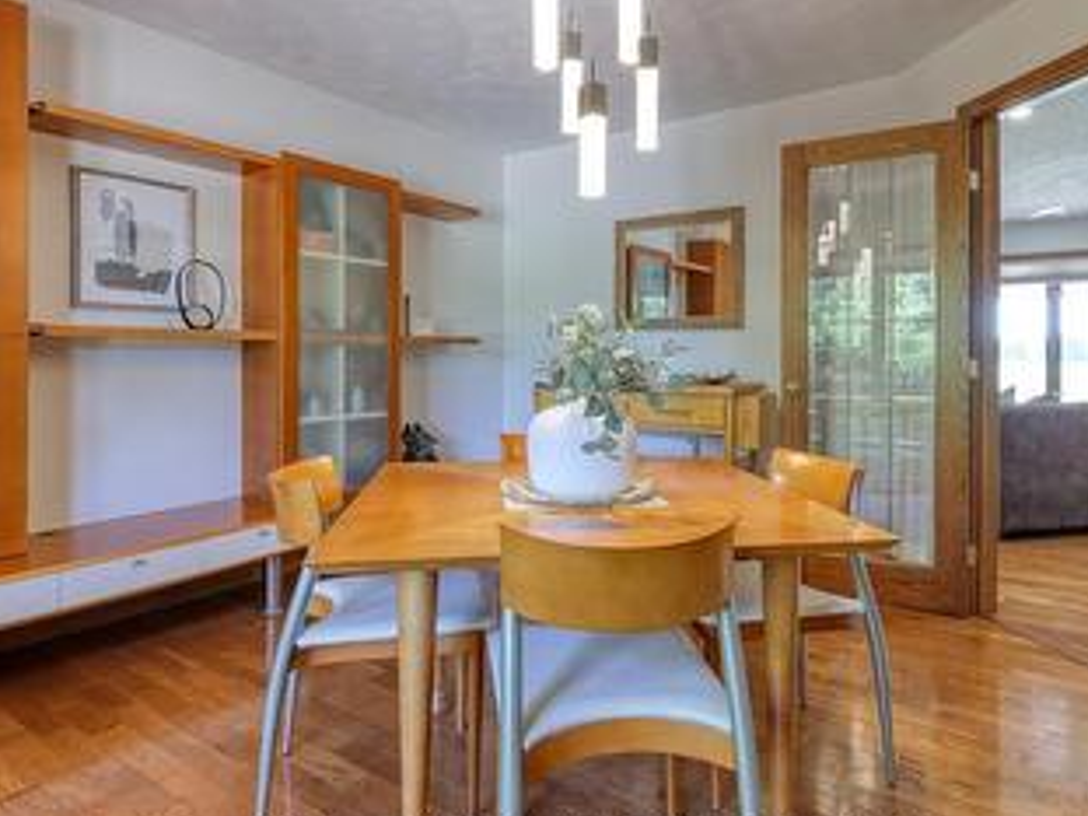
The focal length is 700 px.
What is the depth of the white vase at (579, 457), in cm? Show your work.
Edge pixels: (526, 451), (633, 450)
Real size ≈ 26.8 cm
Size in the image = sqrt((633 - 526)^2 + (451 - 450)^2) = 107 px
Distance = focal length * real size / size in the image = 700 * 26.8 / 107 = 175.3 cm
